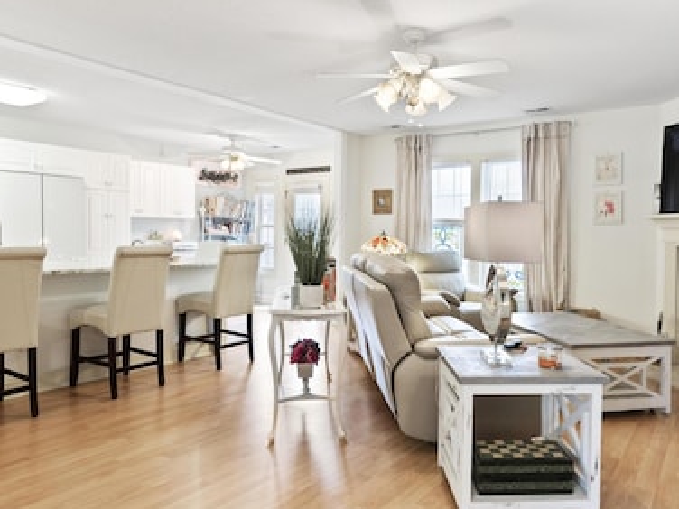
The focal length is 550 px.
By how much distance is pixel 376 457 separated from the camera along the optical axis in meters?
2.81

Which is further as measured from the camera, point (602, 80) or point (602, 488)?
point (602, 80)

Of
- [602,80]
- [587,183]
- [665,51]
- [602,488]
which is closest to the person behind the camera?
[602,488]

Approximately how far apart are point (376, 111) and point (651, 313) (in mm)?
3349

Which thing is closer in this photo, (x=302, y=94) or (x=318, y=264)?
(x=318, y=264)

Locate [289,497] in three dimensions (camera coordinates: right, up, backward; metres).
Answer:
(-0.21, -1.06, -2.40)

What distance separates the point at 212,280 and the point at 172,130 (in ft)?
8.82

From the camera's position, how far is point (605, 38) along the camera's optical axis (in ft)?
11.3

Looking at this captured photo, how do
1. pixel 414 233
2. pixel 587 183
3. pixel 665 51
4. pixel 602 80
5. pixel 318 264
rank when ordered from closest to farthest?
pixel 318 264, pixel 665 51, pixel 602 80, pixel 587 183, pixel 414 233

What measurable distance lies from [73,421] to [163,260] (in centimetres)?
117

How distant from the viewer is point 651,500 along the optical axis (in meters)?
2.30

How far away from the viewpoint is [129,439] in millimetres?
3092

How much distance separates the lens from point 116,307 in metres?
3.77

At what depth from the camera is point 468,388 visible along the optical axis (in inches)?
85.3

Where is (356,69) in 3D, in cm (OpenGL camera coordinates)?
(14, 141, -424)

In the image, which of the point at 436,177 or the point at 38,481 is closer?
the point at 38,481

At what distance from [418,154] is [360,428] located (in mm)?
4066

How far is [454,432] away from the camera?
234 cm

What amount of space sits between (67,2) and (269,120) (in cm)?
319

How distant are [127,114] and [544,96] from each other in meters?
4.29

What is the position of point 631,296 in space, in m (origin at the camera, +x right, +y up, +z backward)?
(2.87, -0.42, -5.23)

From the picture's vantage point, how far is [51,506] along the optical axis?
2.36m

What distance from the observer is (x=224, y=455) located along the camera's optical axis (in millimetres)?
2858
